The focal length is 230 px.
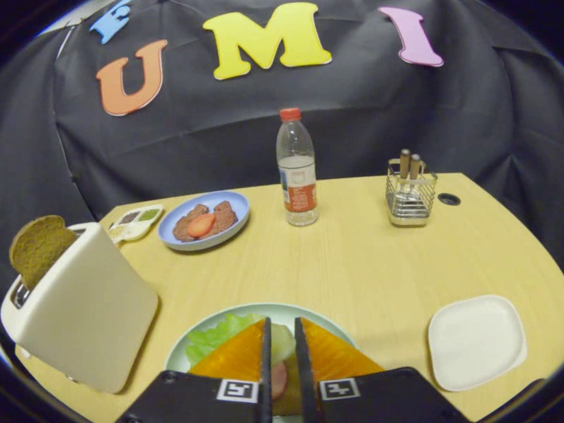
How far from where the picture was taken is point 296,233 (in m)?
0.41

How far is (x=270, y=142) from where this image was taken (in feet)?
2.23

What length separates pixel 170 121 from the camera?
63.6cm

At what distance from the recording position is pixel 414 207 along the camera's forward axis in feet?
1.23

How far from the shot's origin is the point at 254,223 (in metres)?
0.46

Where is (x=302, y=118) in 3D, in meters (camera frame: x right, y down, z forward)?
(0.061, -0.321, 0.629)

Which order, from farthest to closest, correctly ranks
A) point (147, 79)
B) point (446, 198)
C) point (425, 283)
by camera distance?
point (147, 79)
point (446, 198)
point (425, 283)

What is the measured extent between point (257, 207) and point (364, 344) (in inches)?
15.51

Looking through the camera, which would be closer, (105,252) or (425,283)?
(105,252)

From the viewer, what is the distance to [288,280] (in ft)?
1.03

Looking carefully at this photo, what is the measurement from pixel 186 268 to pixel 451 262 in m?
0.45

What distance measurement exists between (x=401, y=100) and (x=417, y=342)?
72.6 centimetres

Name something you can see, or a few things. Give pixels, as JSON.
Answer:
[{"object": "toaster", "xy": [85, 316]}, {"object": "green plate", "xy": [220, 316]}]

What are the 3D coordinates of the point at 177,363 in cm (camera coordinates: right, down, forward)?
(-11.8, 19.2, 17.7)

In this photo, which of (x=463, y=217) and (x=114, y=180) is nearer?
(x=463, y=217)

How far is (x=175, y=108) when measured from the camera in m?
0.62

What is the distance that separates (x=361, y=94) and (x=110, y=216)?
3.094ft

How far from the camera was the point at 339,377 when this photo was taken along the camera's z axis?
0.07 m
